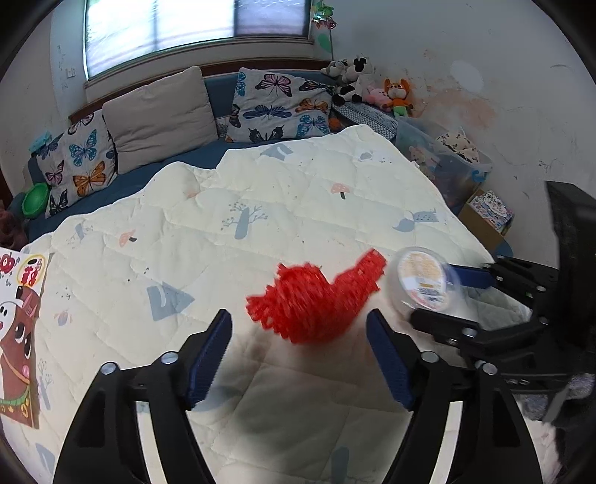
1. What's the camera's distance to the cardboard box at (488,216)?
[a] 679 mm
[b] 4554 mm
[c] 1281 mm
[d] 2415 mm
a
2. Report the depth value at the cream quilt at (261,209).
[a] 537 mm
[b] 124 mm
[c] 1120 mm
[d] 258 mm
d
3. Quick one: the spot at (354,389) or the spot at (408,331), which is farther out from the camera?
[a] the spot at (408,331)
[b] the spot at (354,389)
a
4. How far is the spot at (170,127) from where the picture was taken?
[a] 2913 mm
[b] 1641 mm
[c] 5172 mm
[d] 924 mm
d
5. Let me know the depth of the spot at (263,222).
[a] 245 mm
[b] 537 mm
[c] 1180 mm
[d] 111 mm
a
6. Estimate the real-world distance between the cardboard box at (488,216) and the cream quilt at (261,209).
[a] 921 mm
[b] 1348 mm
a
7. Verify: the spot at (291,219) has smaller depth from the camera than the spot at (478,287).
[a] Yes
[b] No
b
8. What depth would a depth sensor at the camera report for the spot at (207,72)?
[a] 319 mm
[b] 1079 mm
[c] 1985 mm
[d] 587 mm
b
